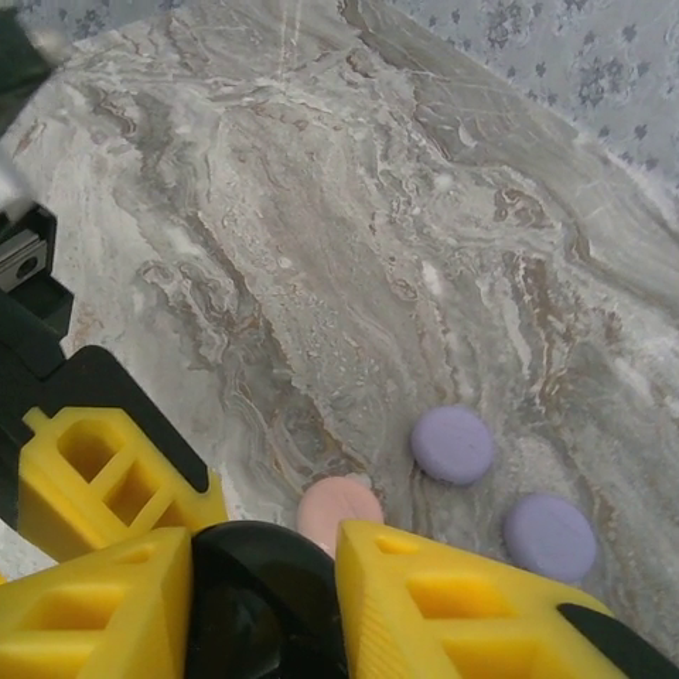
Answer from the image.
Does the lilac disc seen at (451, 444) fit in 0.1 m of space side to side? yes
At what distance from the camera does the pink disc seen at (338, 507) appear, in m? approx. 0.316 m
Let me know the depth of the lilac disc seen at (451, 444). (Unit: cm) approx. 33.7 cm
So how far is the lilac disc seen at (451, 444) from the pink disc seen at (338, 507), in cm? approx. 8.2 cm
